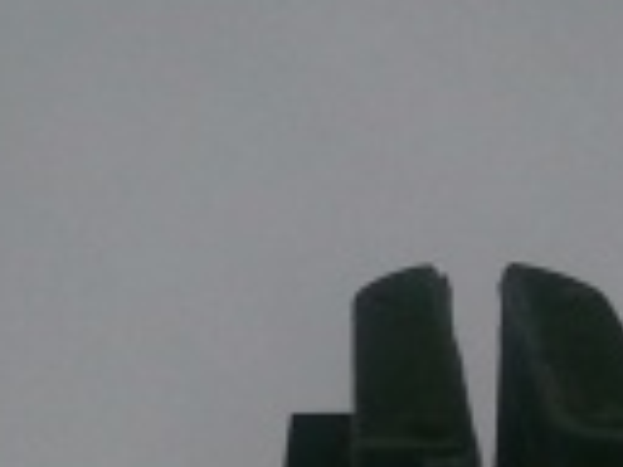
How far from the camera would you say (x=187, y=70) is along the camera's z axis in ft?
1.143

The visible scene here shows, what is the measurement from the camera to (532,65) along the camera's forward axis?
34.1 centimetres

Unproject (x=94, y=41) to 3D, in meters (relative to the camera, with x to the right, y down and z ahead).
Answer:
(-0.072, -0.064, 0.363)

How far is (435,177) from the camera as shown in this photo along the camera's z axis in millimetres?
305

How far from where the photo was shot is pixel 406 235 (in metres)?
0.289

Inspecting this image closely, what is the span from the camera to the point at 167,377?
0.258 m

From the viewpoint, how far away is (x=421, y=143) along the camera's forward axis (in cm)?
31.6

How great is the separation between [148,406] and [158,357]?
15mm

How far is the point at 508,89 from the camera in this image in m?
0.332

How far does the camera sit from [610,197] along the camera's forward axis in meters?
0.294

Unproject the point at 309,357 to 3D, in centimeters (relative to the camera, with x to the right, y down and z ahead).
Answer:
(0.0, 3.1, 26.0)

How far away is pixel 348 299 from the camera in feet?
0.896

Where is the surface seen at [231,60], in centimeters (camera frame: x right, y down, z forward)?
(-2.6, -5.6, 35.0)
